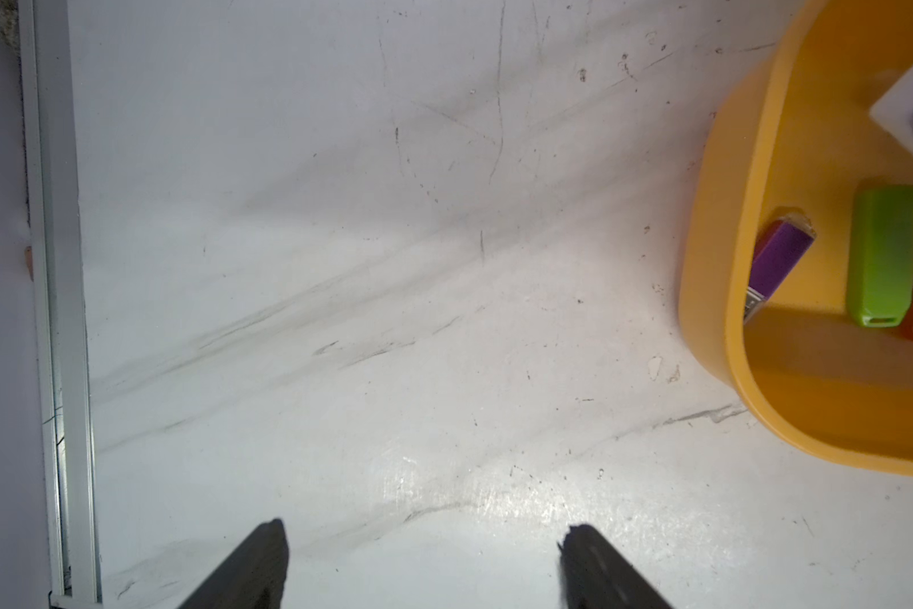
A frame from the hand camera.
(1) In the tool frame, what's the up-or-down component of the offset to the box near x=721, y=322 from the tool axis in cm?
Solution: Aligning the fingers with the box near x=721, y=322, as seen in the wrist camera, takes a vertical move of 2.7 centimetres up.
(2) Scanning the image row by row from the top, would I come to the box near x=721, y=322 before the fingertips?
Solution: Yes.
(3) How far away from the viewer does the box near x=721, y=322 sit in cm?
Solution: The distance between the lens and the box near x=721, y=322 is 13.8 centimetres.
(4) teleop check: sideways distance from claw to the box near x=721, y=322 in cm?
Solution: The side offset from the fingertips to the box near x=721, y=322 works out to 10.4 centimetres right.
